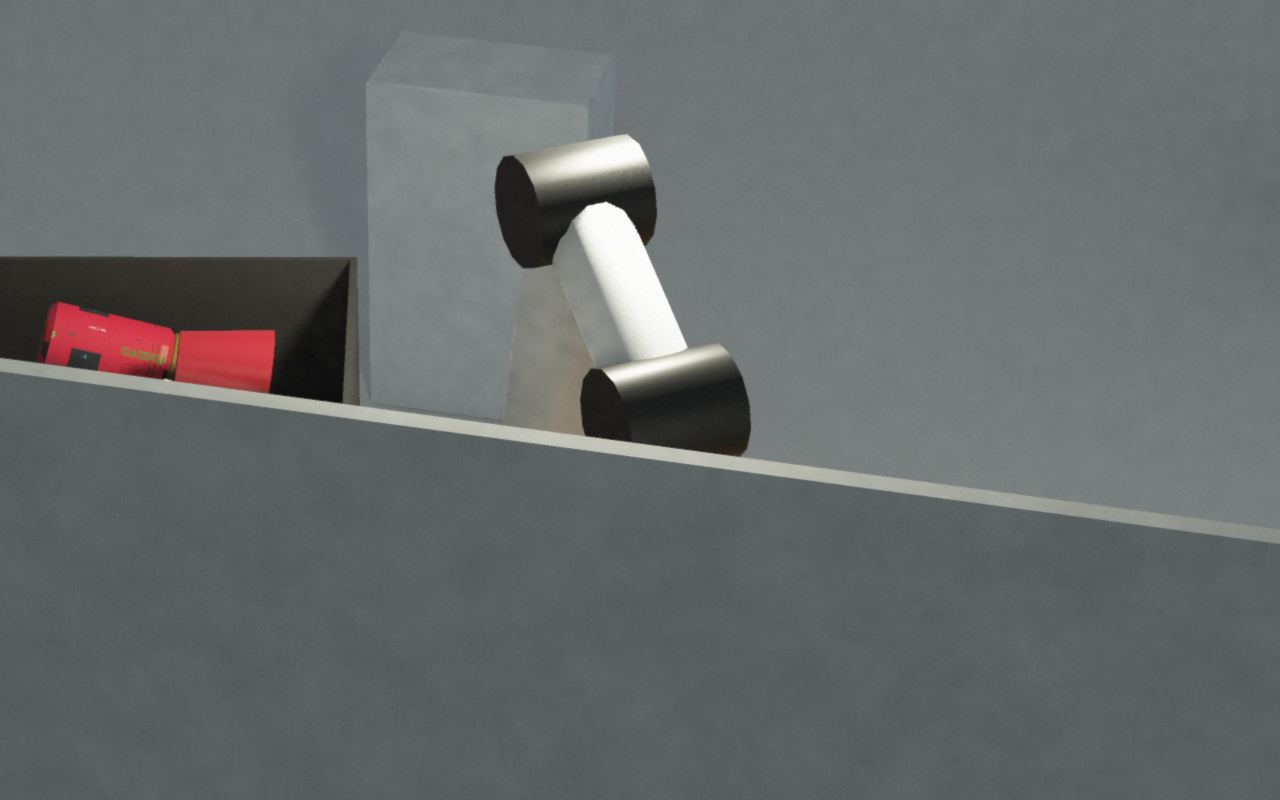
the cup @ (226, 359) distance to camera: 299 cm.
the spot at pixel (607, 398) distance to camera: 256 cm.
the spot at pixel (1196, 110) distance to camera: 626 cm.
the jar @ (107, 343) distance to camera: 306 cm.
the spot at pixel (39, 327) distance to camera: 320 cm.
